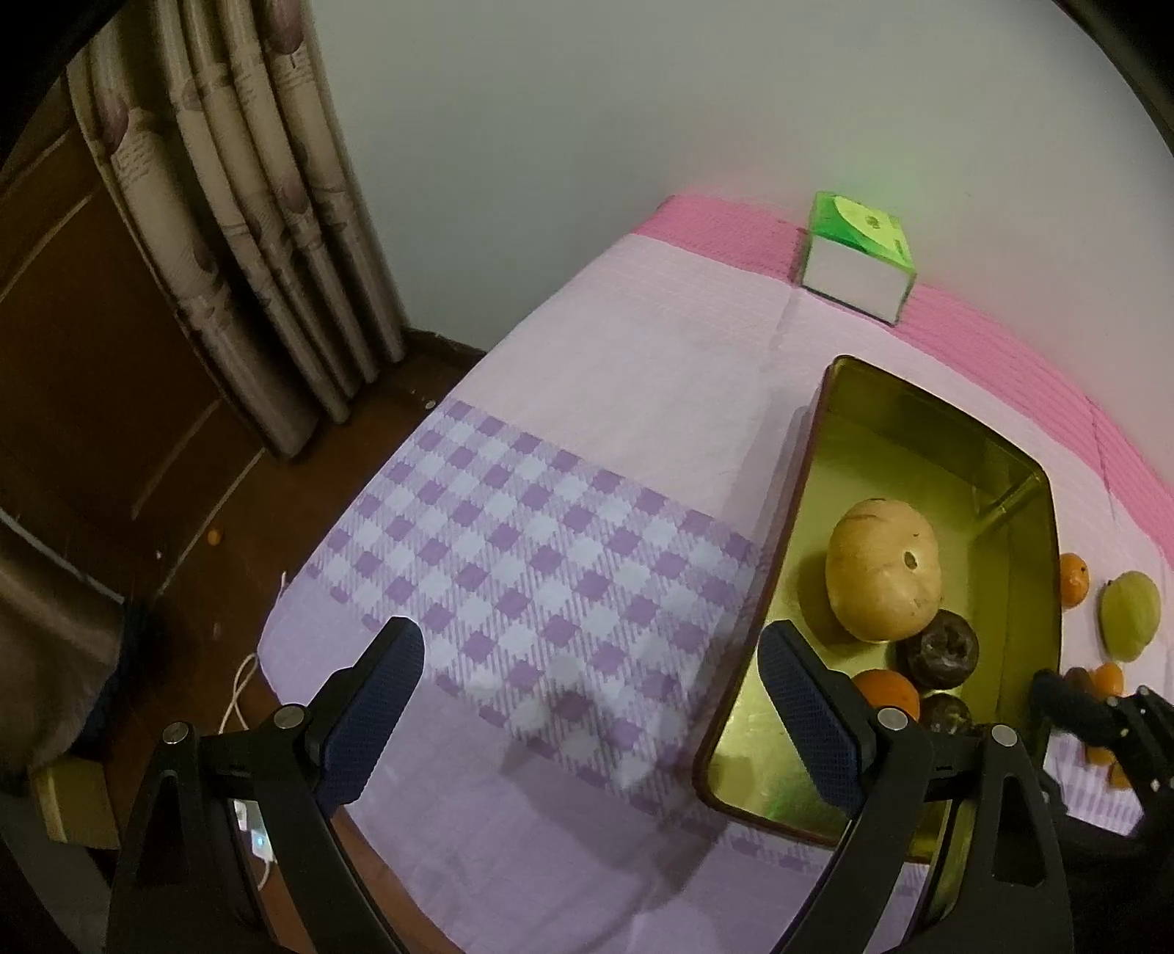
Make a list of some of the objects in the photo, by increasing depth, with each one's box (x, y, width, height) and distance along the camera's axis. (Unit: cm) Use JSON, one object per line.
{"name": "orange fruit", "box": [853, 669, 67, 52], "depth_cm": 14.3}
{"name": "yellow round fruit", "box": [825, 498, 117, 144], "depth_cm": 15.2}
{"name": "green and white box", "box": [801, 192, 115, 132], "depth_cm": 27.6}

